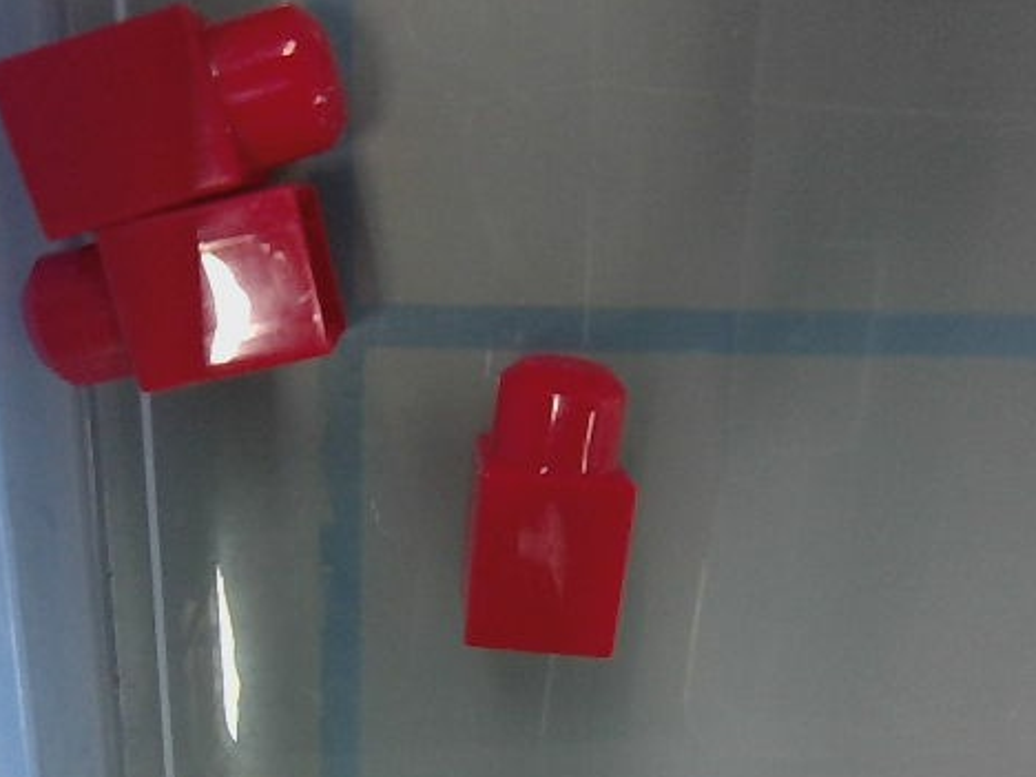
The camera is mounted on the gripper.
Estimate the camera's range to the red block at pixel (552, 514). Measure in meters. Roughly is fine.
approximately 0.19 m
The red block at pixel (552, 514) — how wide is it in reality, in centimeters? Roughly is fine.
approximately 3 cm
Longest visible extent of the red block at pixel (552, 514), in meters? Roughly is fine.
approximately 0.06 m
